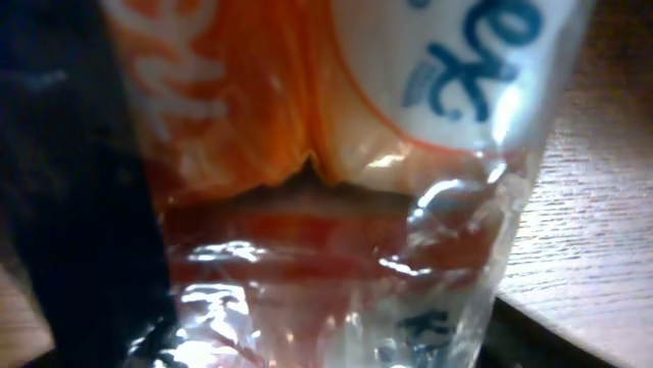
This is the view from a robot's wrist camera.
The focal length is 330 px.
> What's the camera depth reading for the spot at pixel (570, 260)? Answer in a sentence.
Its depth is about 4.7 inches.
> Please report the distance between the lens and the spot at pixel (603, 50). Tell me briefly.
3.3 inches or so.
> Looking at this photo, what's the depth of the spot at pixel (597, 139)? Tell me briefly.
Somewhere near 3.8 inches.
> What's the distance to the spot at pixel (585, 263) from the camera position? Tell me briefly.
Roughly 4.8 inches from the viewpoint.
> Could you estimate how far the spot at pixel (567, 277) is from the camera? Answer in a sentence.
It's roughly 4.9 inches from the lens.
